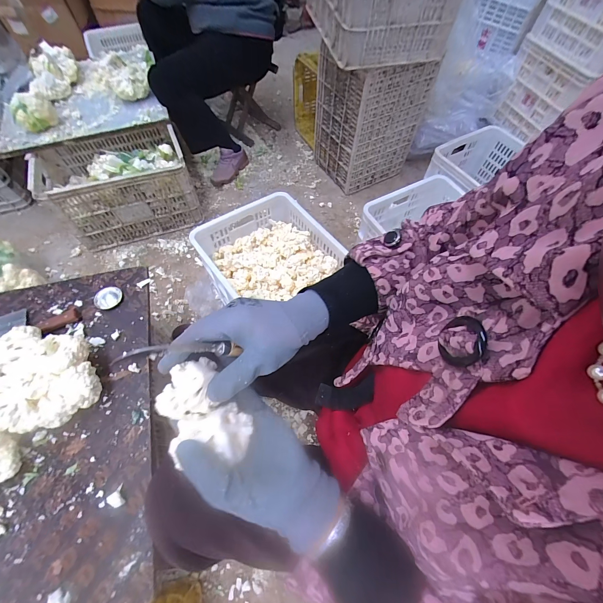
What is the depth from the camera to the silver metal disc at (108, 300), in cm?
72.5
